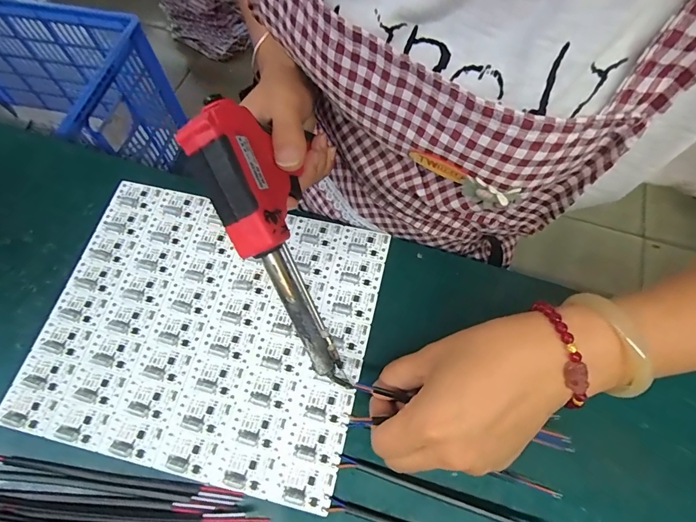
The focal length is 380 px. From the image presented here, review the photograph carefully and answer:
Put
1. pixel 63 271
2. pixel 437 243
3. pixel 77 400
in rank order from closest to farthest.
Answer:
pixel 77 400 < pixel 63 271 < pixel 437 243

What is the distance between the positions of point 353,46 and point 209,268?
19.2 cm

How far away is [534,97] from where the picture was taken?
19.0 centimetres

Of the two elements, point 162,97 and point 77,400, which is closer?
point 77,400

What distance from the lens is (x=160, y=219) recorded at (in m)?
0.329

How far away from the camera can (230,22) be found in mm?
1329

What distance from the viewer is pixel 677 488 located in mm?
239

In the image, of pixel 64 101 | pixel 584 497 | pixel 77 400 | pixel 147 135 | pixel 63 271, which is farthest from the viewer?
pixel 64 101

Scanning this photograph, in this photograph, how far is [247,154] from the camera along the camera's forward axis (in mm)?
225

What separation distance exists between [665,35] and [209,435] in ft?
1.067

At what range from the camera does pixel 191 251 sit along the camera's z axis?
1.036ft

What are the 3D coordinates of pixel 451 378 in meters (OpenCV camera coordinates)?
(0.055, 0.063, 0.201)

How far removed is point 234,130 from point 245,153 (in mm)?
14

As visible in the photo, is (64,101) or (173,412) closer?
(173,412)

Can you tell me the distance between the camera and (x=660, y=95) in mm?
184

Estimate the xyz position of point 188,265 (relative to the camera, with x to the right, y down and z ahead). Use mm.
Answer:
(-129, 4, 312)

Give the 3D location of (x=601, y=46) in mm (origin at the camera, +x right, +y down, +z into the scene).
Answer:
(110, -92, 168)

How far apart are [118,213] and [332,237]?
184 millimetres

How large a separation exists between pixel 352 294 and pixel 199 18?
4.709 feet

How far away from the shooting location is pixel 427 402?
0.659ft

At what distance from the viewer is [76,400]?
0.269 metres

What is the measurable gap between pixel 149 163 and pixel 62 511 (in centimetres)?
100.4
